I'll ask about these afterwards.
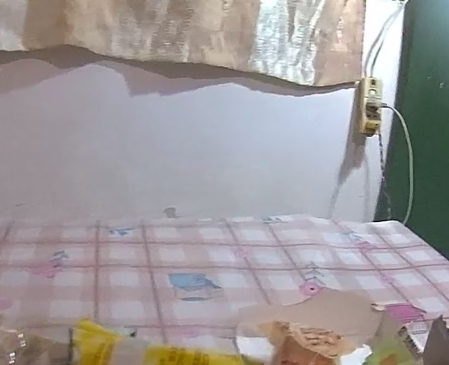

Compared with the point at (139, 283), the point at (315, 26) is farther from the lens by 64.2 cm.
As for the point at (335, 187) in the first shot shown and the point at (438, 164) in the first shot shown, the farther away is the point at (335, 187) in the first shot shown.
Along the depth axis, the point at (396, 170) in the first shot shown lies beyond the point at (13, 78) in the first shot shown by 27.2 cm.
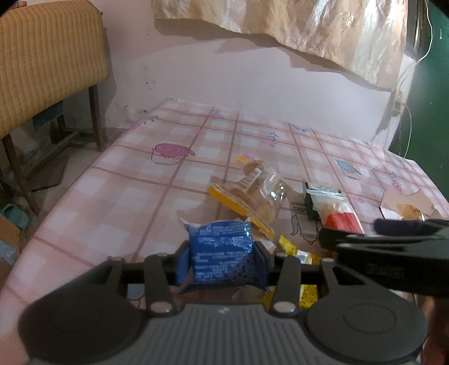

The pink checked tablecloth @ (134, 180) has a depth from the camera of 24.2 cm.
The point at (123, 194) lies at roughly 22.0 cm from the camera.
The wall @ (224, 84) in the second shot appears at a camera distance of 86.3 cm.
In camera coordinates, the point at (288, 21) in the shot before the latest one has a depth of 113.9 cm.
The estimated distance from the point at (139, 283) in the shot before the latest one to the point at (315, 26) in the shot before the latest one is 89.2 cm.
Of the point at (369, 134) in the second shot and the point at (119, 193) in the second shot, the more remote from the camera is the point at (369, 134) in the second shot.
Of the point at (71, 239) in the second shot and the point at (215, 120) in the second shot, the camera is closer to the point at (71, 239) in the second shot.
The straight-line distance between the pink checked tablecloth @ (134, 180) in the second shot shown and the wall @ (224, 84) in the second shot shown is 79.8 cm.
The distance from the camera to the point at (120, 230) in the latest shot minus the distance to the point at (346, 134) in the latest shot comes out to -77.4 cm.
